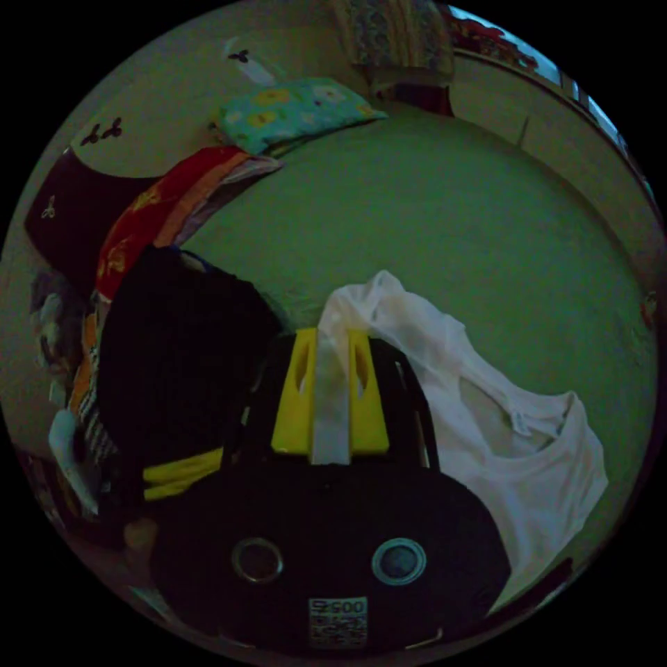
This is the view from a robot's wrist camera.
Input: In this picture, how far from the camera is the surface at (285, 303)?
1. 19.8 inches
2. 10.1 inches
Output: 2. 10.1 inches
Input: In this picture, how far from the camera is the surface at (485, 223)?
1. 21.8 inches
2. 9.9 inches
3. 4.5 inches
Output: 2. 9.9 inches
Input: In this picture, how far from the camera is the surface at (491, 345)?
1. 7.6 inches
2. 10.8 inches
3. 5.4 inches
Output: 1. 7.6 inches
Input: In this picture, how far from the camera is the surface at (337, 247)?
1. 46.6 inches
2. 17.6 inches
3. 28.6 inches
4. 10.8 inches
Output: 4. 10.8 inches
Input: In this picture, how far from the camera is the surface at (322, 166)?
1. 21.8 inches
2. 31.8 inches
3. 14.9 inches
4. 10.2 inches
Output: 3. 14.9 inches
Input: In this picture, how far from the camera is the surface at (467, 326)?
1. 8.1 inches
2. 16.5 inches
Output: 1. 8.1 inches
